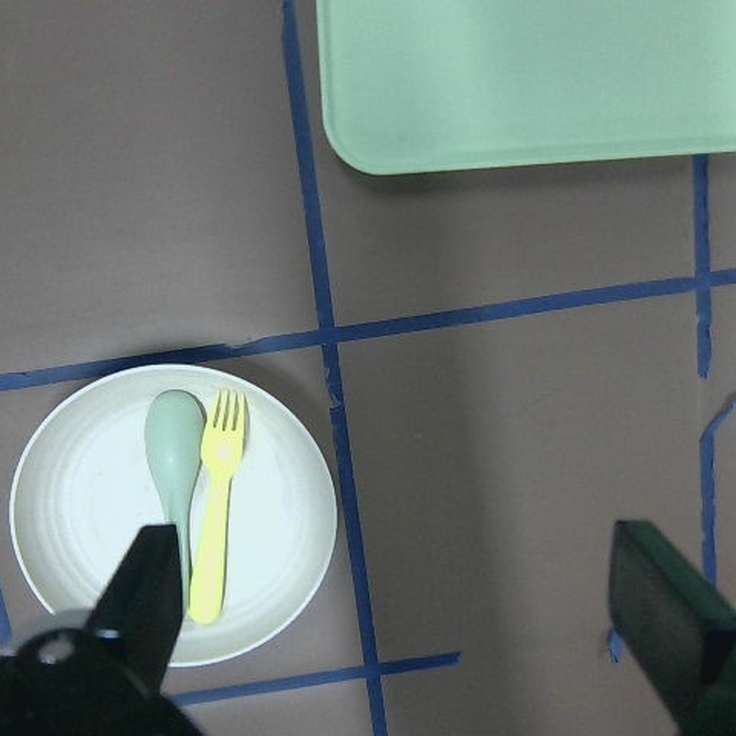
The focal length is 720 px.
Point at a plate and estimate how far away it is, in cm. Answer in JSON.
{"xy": [82, 497], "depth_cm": 49.9}
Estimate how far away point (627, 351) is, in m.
0.48
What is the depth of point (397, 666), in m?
0.52
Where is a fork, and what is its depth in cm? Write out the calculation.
Pixel: (223, 445)
Endpoints: (202, 623), (228, 391)
Apparent size = √((228 − 202)² + (623 − 391)²) = 233 px
Real size ≈ 16.3 cm
Depth = focal length × real size ÷ apparent size = 720 × 16.3 ÷ 233 = 50.4 cm
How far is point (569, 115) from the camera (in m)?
0.46
